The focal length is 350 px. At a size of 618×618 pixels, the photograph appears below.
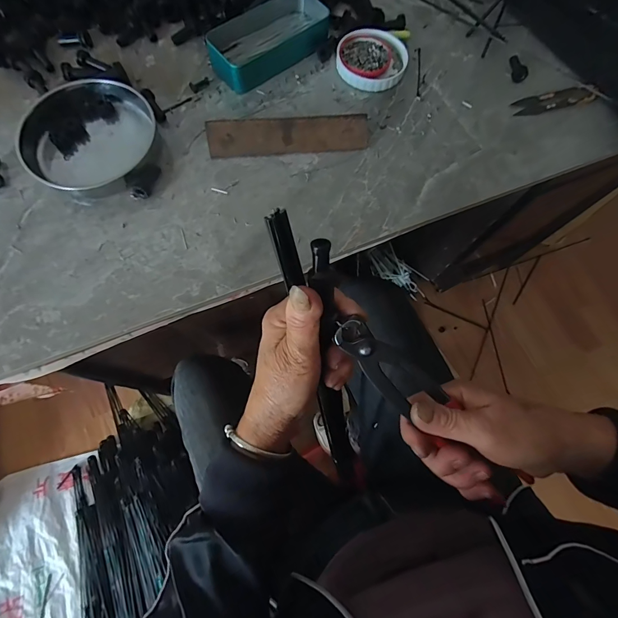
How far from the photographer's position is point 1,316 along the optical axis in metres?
0.341

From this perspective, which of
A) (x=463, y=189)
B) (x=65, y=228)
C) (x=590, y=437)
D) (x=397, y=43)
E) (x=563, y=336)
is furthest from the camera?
(x=563, y=336)

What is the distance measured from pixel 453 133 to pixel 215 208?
0.306 meters

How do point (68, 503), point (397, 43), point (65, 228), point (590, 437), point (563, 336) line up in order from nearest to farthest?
point (590, 437) → point (65, 228) → point (397, 43) → point (68, 503) → point (563, 336)

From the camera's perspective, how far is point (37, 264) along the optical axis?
1.177 ft

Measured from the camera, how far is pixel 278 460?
26.8cm

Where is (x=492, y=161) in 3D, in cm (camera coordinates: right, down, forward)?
(22.2, -17.8, 42.7)

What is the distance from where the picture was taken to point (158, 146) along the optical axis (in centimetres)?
39.6

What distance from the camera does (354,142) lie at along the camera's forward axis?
41.6 cm

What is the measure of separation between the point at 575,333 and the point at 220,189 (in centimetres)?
141.2

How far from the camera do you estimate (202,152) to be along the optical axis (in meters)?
0.410

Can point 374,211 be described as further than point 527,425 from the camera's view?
Yes

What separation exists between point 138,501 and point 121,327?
0.665m

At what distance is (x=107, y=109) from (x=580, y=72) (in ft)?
2.130

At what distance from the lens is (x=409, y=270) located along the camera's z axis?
3.677 feet

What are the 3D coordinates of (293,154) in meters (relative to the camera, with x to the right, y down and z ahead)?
(-0.019, -0.182, 0.415)

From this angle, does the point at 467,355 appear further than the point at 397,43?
Yes

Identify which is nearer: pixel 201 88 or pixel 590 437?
pixel 590 437

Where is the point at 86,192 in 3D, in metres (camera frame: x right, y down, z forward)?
(-0.244, -0.127, 0.387)

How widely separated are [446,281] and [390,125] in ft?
2.666

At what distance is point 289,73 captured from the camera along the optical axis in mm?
454

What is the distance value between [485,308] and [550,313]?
23.7cm

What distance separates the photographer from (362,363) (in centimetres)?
26.7
